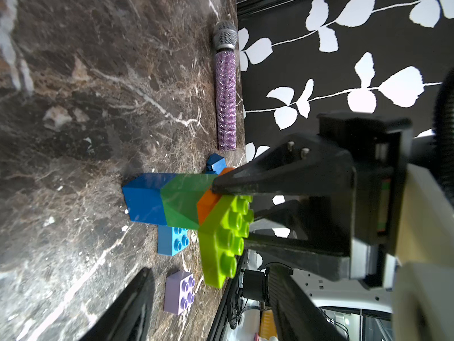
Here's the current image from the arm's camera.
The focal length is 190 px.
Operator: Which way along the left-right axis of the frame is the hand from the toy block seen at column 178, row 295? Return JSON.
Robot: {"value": "right"}
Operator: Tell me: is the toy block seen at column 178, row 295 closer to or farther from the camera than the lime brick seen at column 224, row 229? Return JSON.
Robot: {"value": "farther"}
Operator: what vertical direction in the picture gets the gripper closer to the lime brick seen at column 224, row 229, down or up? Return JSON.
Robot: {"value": "up"}
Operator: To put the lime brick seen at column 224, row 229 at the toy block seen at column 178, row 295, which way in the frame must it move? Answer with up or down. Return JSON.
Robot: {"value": "down"}
